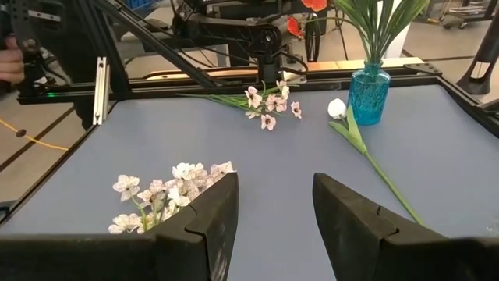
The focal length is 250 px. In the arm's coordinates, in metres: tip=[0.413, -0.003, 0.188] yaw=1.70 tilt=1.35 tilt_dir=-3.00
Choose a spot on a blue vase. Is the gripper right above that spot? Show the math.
Blue vase: at (367, 93)
Spot straight below the gripper: below the picture
Gap right in the picture ≈ 0.176 m
Gap up in the picture ≈ 0.318 m
Picture right, in the arm's axes = (cos(yaw), sin(yaw)) = (cos(1.70), sin(1.70)) = (-0.129, 0.992)
Picture up, in the arm's axes = (-sin(yaw), cos(yaw)) = (-0.992, -0.129)
Move = gap right × picture right + gap up × picture up = 0.176 × (-0.129, 0.992) + 0.318 × (-0.992, -0.129) = (-0.338, 0.134) m
Goal = tip + move = (0.413, -0.003) + (-0.338, 0.134) = (0.075, 0.131) m
Distance to move = √((-0.338)² + 0.134²) = 0.364 m
Lined up (within 0.02 m)? 0.364 ≥ 0.02, so no
